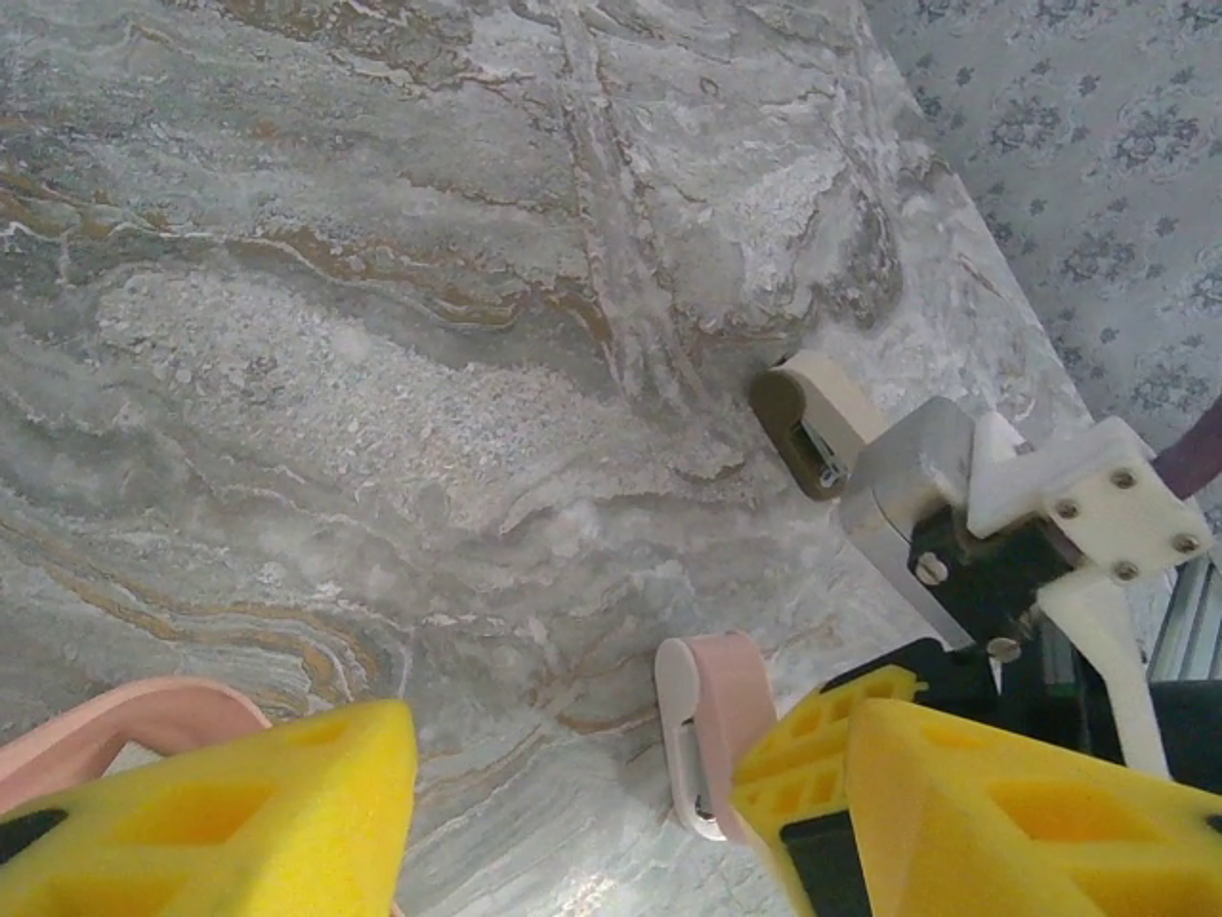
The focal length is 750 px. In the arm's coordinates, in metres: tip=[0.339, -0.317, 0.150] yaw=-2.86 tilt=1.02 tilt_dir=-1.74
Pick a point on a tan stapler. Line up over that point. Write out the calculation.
Tan stapler: pixel (812, 425)
Spot straight below the gripper: (340, 770)
Offset right in the image ~ 0.168 m
Offset up in the image ~ 0.137 m
Image right, in the arm's axes = (cos(yaw), sin(yaw)) = (cos(-2.86), sin(-2.86)) = (-0.961, -0.278)
Image up, in the arm's axes = (-sin(yaw), cos(yaw)) = (0.278, -0.961)
Move = offset right * image right + offset up * image up = 0.168 * (-0.961, -0.278) + 0.137 * (0.278, -0.961) = (-0.123, -0.178) m
Target = tip + move = (0.339, -0.317) + (-0.123, -0.178) = (0.216, -0.495) m
Length of the move = sqrt((-0.123)**2 + (-0.178)**2) = 0.216 m
Lined up already (within 0.02 m)? 0.216 >= 0.02, so no
